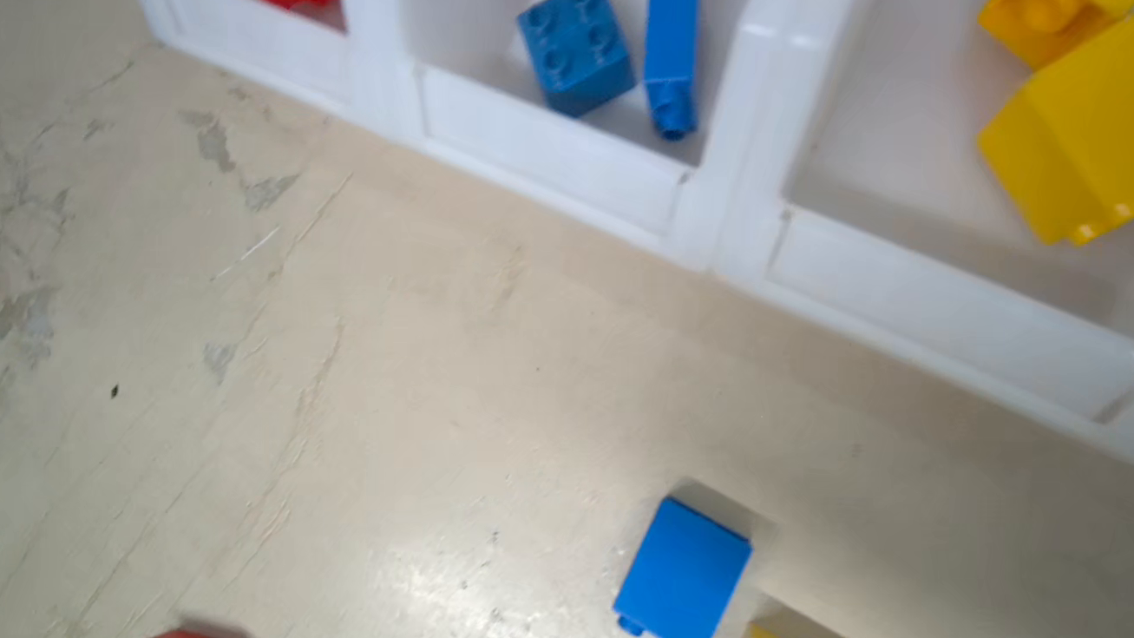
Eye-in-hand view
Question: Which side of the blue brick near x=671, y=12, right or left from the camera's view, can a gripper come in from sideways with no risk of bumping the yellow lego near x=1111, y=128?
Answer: left

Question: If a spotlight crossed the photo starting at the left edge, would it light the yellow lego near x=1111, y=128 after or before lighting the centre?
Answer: after

